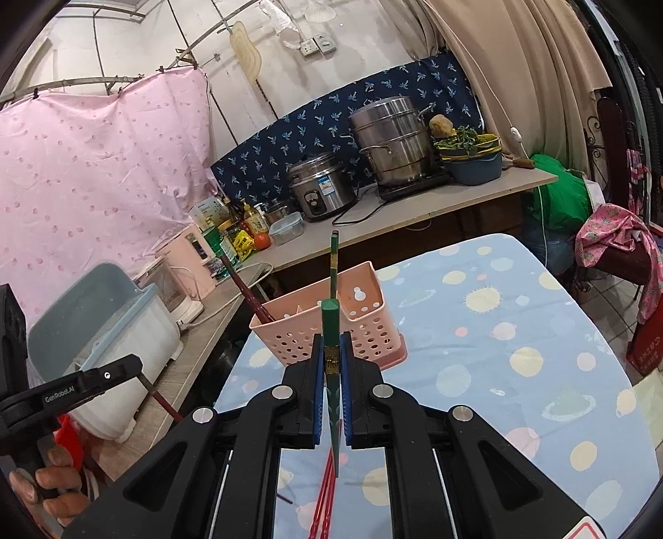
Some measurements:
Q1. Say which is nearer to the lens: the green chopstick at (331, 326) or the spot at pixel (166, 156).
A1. the green chopstick at (331, 326)

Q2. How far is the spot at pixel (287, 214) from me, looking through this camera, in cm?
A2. around 122.7 centimetres

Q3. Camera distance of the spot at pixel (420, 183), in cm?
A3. around 85.5 centimetres

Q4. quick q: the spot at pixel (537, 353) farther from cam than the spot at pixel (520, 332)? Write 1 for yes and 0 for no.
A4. 0

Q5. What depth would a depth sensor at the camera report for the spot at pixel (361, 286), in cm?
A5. around 36.9 centimetres

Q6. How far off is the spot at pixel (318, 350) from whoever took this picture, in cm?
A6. around 10.5 centimetres

